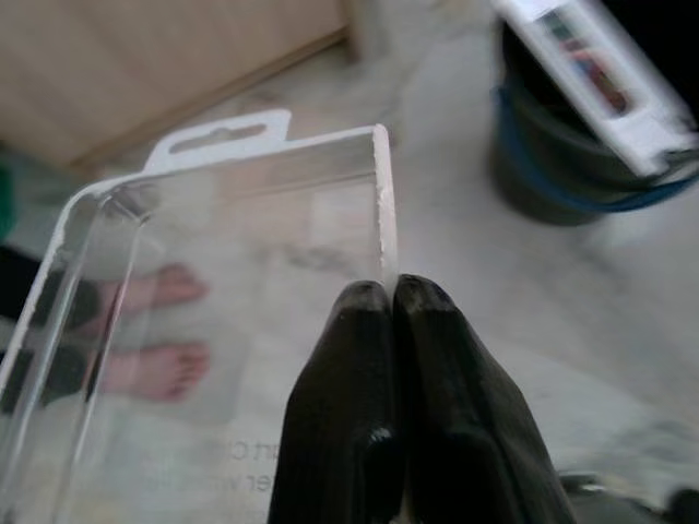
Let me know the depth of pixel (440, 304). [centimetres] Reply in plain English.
Pixel (440, 304) sits 7.8 centimetres from the camera.
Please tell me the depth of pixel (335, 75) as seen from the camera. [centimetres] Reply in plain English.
The distance between the lens and pixel (335, 75) is 83.8 centimetres.
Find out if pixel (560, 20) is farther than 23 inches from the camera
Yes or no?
no
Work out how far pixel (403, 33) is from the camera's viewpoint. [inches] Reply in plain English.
Pixel (403, 33) lies at roughly 33.0 inches from the camera.
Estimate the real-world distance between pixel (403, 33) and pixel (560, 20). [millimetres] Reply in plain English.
Measured point to point, pixel (403, 33) and pixel (560, 20) are 456 millimetres apart.
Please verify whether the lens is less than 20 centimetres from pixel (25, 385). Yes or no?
yes
